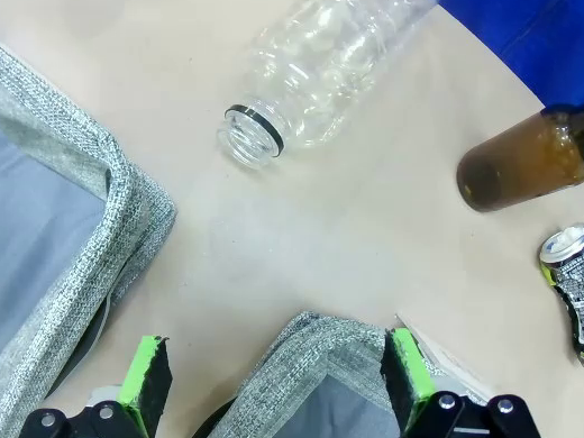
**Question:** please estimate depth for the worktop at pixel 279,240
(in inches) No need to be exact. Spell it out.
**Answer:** Eleven inches.

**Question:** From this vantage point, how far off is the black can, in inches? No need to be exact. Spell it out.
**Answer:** Eleven inches.

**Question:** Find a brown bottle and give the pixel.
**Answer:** 532,161

